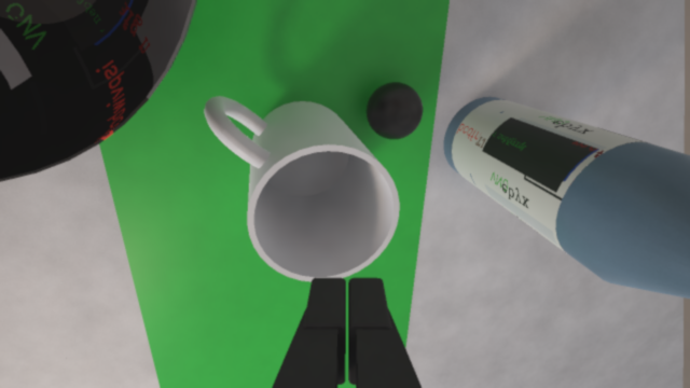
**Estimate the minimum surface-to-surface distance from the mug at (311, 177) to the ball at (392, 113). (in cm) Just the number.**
1.4

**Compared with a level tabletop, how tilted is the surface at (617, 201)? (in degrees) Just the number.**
65

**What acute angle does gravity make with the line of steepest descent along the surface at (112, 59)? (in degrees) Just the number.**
37

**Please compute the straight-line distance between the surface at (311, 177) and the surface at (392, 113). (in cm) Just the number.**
8.2

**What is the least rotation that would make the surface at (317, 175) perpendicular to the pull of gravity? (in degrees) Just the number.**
0

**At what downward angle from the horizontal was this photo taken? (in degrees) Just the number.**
63

